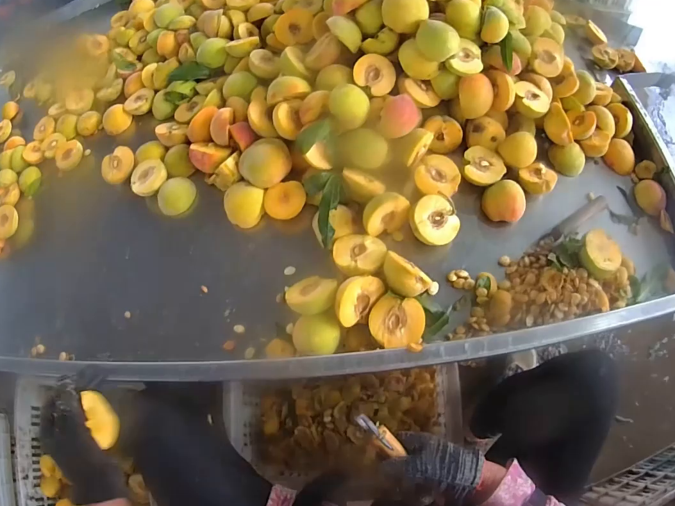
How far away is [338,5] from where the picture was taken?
0.472 m

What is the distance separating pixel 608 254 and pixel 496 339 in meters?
0.200

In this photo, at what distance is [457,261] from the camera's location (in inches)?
19.03

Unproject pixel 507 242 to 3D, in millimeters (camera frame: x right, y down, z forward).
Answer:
(225, -14, 489)

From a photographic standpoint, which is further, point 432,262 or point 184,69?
point 184,69

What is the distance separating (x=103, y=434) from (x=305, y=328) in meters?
0.248

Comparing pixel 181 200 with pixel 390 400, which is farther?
pixel 390 400

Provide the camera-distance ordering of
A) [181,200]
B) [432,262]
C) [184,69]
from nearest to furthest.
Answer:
[432,262], [181,200], [184,69]

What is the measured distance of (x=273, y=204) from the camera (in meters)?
0.504

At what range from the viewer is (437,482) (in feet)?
1.072

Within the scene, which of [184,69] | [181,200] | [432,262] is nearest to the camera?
[432,262]

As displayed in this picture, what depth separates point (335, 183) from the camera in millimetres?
483

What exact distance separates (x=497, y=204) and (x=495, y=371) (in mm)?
429

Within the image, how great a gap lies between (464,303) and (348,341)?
0.482ft

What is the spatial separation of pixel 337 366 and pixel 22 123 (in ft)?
3.289

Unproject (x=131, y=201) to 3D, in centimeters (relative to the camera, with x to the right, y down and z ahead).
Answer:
(-33.6, -8.5, 58.4)

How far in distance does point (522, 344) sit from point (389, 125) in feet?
0.975

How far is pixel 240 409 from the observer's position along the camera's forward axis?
0.592 metres

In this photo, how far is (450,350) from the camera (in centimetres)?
39.0

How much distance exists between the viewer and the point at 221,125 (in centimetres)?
51.8

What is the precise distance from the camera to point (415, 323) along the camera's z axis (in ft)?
1.383

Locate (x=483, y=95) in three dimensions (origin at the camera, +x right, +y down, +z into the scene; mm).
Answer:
(199, -212, 478)
